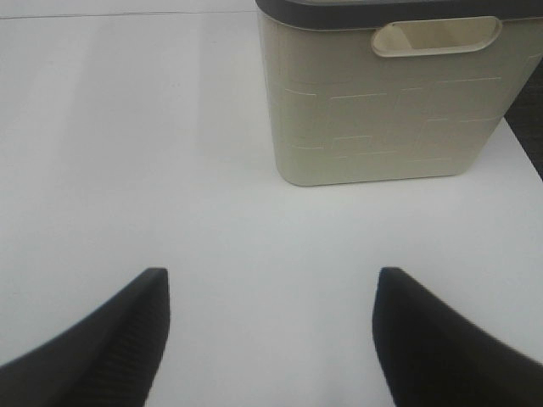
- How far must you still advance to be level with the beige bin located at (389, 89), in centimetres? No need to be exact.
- 24 centimetres
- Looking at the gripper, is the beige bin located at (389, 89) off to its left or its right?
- right
